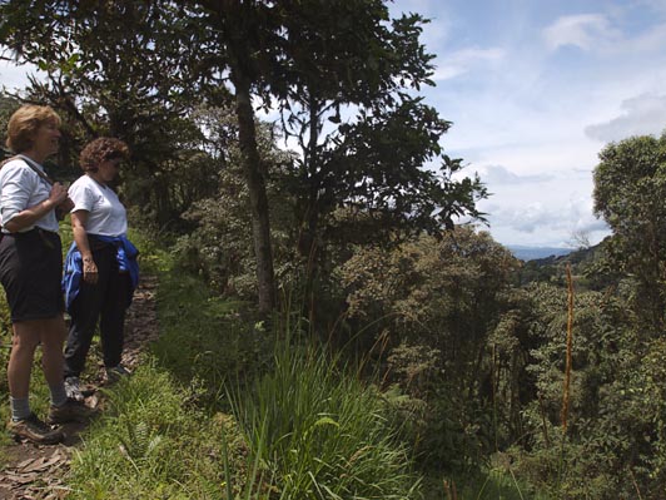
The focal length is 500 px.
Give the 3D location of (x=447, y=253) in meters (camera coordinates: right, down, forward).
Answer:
(4.44, 0.14, 19.16)

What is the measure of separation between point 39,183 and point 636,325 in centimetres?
1662

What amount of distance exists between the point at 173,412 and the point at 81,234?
1.40 m

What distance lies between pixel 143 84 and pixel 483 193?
5.49 meters

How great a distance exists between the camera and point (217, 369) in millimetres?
3944

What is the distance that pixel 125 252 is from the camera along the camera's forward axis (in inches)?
151

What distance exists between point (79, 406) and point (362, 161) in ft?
14.0

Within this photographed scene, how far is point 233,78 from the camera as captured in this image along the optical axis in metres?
6.12

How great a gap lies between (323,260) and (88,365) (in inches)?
137

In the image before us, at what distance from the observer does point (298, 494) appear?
2.27m

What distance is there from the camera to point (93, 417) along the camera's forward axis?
3.41 m

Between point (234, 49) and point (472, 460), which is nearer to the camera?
point (472, 460)

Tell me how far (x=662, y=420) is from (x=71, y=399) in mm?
15101

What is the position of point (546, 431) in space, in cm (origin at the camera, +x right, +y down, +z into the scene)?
(66, 56, 152)

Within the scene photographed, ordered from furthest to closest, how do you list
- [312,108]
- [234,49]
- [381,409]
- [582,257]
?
[582,257]
[312,108]
[234,49]
[381,409]

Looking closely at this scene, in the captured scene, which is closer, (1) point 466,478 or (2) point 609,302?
(1) point 466,478

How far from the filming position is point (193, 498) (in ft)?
8.12

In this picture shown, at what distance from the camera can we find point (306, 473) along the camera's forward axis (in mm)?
2284

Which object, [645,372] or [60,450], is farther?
[645,372]

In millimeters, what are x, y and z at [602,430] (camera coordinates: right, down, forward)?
(8294, 5541, 15198)

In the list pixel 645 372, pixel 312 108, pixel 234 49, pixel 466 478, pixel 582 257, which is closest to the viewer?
pixel 466 478

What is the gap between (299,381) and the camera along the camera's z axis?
2467mm

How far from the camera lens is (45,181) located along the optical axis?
308cm
